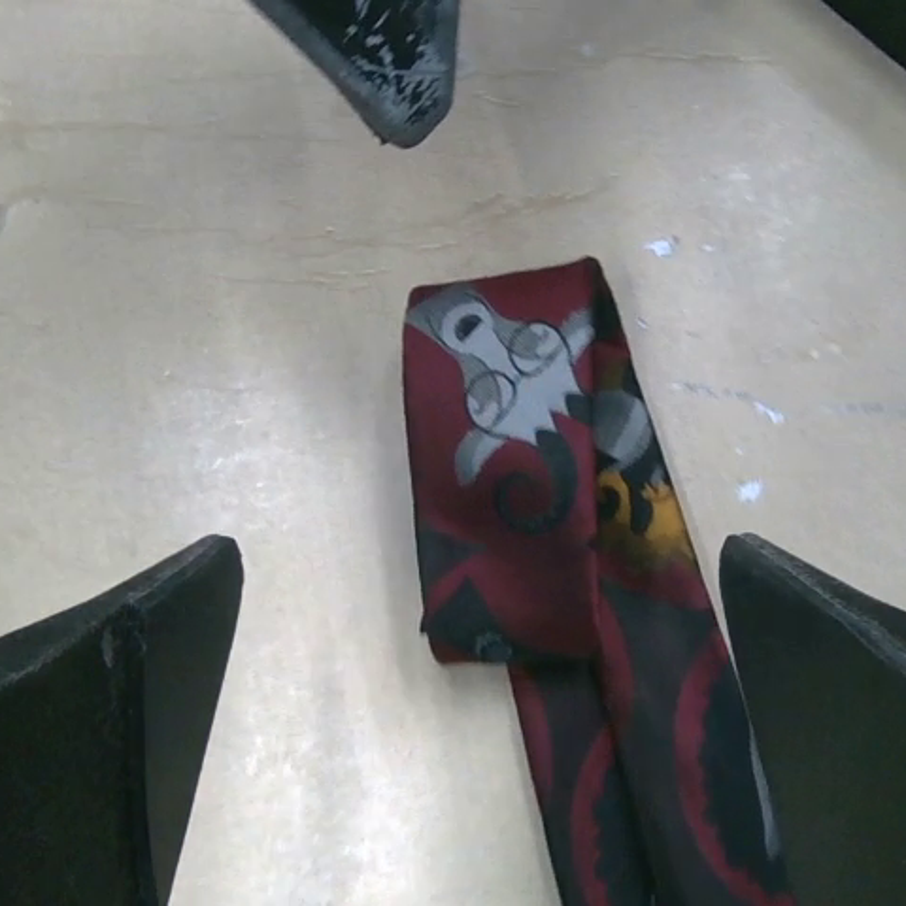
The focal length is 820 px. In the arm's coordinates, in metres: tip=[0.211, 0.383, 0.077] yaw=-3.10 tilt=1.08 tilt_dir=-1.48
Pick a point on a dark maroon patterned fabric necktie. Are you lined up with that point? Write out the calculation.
Dark maroon patterned fabric necktie: pixel (563, 589)
Where the gripper would land if lowered vertically: (491, 561)
Error right in the picture ≈ 0.016 m
Error up in the picture ≈ -0.006 m
Picture right, in the arm's axes = (cos(yaw), sin(yaw)) = (cos(-3.10), sin(-3.10)) = (-0.999, -0.042)
Picture up, in the arm's axes = (-sin(yaw), cos(yaw)) = (0.042, -0.999)
Move = error right × picture right + error up × picture up = 0.016 × (-0.999, -0.042) + (-0.006) × (0.042, -0.999) = (-0.016, 0.005) m
New position = tip + move = (0.211, 0.383) + (-0.016, 0.005) = (0.195, 0.388) m
Length of the move = √((-0.016)² + 0.005²) = 0.017 m
Lined up (within 0.02 m)? 0.017 < 0.02, so yes
